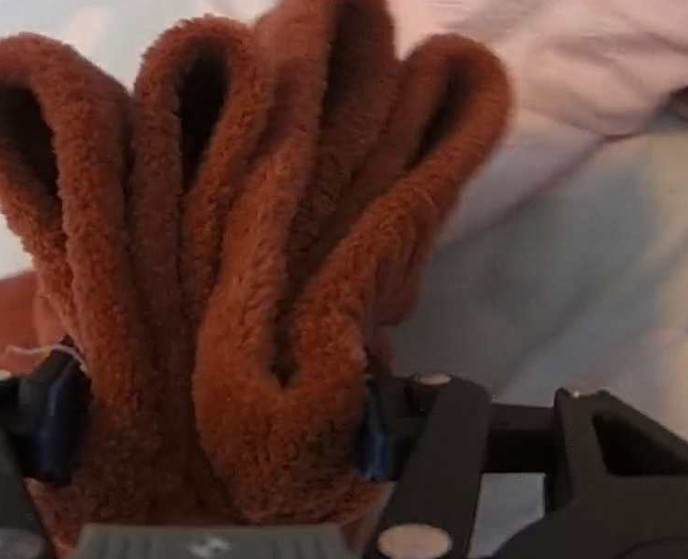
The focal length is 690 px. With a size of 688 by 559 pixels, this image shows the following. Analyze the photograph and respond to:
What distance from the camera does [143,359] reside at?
110 mm

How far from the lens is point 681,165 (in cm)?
27.4

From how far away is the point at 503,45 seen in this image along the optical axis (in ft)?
0.97

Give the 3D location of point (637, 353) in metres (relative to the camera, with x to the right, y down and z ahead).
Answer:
(0.119, 0.032, 0.262)

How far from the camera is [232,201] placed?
0.11 m

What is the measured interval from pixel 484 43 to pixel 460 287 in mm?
110

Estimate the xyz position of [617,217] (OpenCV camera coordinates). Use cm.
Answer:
(11.9, -2.3, 28.4)

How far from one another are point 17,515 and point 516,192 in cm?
27.8

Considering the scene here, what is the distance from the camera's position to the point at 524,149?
30.5cm

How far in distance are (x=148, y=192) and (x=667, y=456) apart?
88 millimetres

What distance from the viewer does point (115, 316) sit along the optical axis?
108 mm

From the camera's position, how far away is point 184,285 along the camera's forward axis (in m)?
0.11

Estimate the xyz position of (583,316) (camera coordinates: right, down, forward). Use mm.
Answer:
(101, 18, 279)

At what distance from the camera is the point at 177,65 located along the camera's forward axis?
0.367 ft

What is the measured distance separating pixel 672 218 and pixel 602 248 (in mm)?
34

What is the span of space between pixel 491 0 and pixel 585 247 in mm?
115

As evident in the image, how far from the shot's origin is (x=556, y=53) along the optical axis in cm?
27.7
